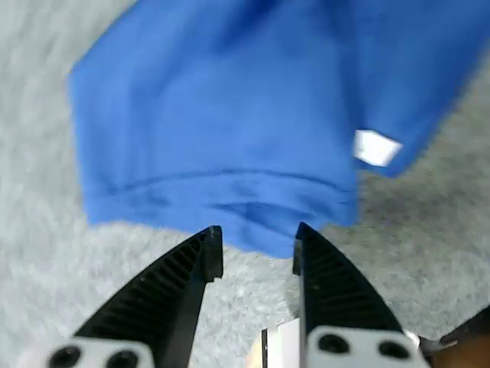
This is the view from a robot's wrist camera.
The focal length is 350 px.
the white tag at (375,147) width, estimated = 1.7 centimetres.
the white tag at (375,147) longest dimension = 2.5 centimetres.
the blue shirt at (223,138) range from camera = 19.8 centimetres.
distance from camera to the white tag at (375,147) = 19.7 centimetres.
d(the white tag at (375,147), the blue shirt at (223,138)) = 8.6 centimetres.
